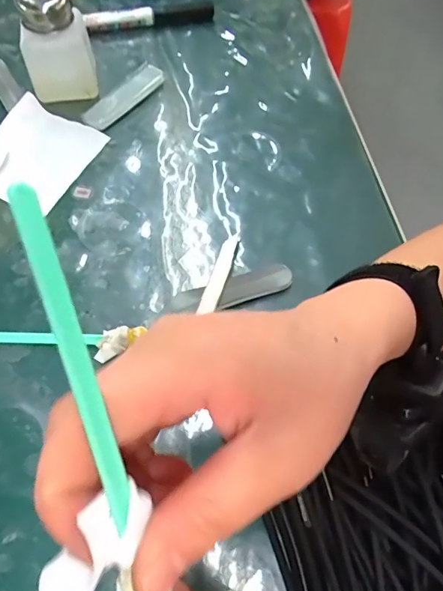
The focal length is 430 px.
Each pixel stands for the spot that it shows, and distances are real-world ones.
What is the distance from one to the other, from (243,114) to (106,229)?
163 millimetres

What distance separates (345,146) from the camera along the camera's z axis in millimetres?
369

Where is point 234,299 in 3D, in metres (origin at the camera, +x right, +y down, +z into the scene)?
(0.009, 0.002, 0.290)

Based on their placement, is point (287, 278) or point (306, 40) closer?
point (287, 278)

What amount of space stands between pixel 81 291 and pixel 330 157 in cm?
23.1

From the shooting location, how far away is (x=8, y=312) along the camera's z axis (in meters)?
0.29

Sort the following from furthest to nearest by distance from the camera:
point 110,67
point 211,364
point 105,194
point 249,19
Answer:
1. point 249,19
2. point 110,67
3. point 105,194
4. point 211,364

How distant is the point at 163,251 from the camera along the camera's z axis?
312mm

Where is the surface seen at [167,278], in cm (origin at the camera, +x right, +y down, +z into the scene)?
(-3.8, -1.2, 30.2)

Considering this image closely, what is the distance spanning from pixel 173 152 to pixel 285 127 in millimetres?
99

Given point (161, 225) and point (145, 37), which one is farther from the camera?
point (145, 37)

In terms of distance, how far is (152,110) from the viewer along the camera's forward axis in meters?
0.38

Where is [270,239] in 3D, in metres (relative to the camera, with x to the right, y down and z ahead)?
(0.037, -0.042, 0.320)

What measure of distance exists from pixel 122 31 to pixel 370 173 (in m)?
0.29

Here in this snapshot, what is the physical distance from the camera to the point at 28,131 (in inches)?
14.02

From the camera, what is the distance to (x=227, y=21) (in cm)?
44.4

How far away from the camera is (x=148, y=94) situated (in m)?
0.38

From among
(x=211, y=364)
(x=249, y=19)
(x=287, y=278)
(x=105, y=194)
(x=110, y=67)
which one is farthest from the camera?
(x=249, y=19)

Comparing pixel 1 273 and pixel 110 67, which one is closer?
pixel 1 273

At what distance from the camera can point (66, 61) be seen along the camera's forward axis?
0.35m

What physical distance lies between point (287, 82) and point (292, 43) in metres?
0.05

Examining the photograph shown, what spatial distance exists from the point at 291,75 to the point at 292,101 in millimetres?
34

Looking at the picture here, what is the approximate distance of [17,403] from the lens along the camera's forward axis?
261 millimetres
